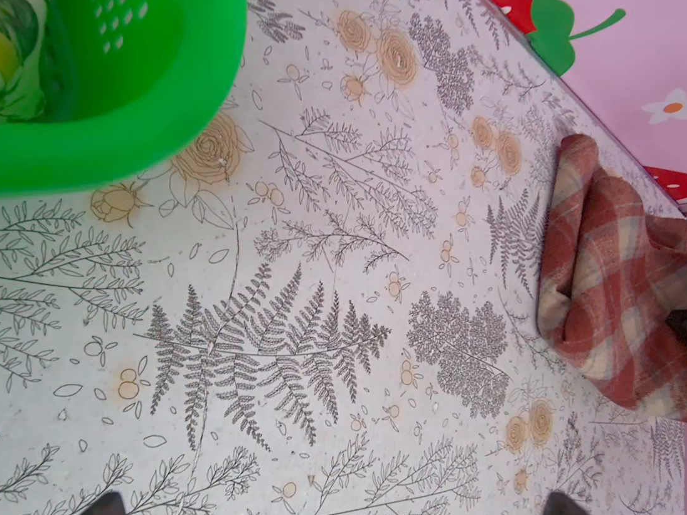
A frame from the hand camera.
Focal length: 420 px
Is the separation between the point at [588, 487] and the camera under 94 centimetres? yes
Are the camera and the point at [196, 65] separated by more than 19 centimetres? no
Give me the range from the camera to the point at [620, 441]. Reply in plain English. Roughly 47.5 centimetres.
